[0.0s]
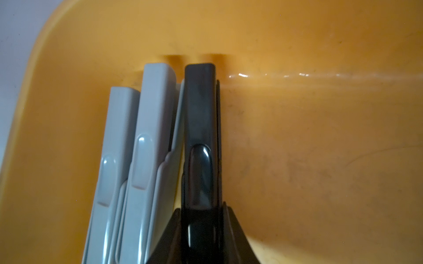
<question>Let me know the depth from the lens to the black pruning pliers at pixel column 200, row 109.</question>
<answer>About 93 millimeters.</answer>
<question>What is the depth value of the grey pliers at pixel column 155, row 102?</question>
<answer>About 104 millimeters.</answer>
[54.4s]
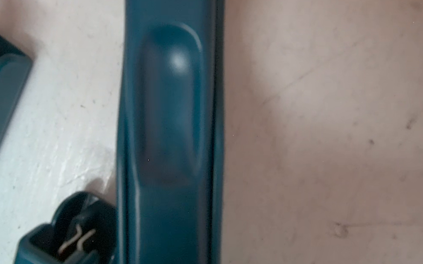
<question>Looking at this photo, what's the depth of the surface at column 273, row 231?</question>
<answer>About 103 millimeters.</answer>
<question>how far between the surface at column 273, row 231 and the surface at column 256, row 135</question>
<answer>About 32 millimeters.</answer>
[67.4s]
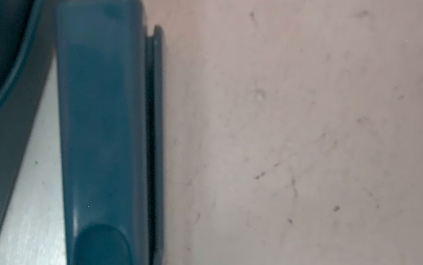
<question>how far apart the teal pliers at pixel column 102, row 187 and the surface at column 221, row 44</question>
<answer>About 60 millimeters.</answer>
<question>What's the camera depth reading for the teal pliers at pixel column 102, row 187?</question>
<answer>About 75 millimeters.</answer>
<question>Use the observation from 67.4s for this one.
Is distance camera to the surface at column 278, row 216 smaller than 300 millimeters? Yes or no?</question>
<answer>Yes.</answer>
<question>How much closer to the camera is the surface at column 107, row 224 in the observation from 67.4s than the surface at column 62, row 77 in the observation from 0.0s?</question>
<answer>28 millimeters.</answer>
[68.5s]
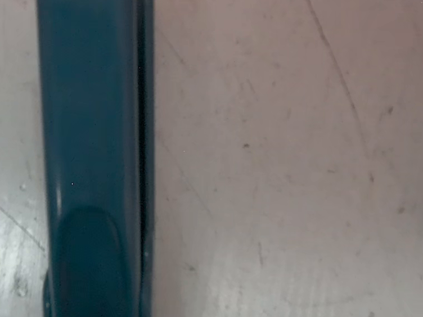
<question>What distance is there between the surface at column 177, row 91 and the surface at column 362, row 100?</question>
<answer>About 54 millimeters.</answer>
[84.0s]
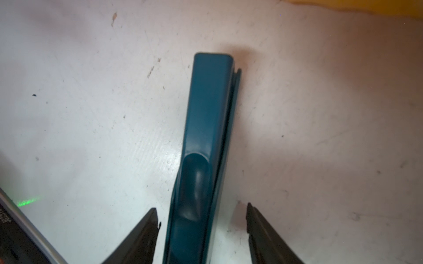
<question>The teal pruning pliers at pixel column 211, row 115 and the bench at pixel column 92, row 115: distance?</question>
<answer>About 127 millimeters.</answer>
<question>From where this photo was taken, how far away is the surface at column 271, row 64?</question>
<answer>About 98 millimeters.</answer>
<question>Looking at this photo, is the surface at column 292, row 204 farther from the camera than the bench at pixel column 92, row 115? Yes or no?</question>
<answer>No.</answer>
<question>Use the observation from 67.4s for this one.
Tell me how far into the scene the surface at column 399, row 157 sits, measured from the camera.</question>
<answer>About 114 millimeters.</answer>
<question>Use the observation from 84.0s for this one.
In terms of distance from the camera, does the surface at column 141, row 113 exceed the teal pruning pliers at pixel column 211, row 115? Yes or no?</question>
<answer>Yes.</answer>
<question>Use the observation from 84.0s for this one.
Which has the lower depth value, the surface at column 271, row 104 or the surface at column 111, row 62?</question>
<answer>The surface at column 271, row 104.</answer>
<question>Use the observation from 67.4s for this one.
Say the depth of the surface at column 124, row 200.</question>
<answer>About 76 millimeters.</answer>
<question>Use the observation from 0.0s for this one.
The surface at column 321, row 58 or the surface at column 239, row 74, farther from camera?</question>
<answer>The surface at column 239, row 74.</answer>
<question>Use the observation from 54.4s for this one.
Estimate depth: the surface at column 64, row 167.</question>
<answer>About 109 millimeters.</answer>
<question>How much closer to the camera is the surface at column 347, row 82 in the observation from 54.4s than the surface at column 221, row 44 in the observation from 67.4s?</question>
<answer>20 millimeters.</answer>
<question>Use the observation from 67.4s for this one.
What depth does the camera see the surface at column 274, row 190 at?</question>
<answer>About 113 millimeters.</answer>
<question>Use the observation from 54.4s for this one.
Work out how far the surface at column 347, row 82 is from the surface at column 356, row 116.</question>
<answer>About 10 millimeters.</answer>
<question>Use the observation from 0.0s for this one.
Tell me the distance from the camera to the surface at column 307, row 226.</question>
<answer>About 102 millimeters.</answer>
